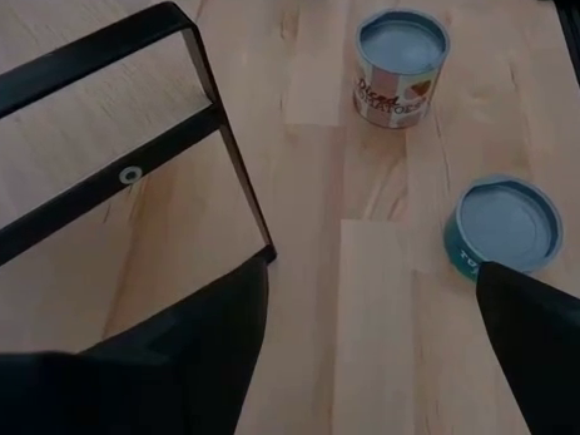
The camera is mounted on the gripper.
If I wanted my jaws lined up with the tall can at x=401, y=38, how far would I slide sideways?
Answer: right: 29 millimetres
If I wanted my jaws lined up with the short teal can at x=505, y=221, how far would I slide sideways?
Answer: right: 88 millimetres
wrist cam says up or down from the gripper axis for the tall can at x=401, y=38?
Answer: up
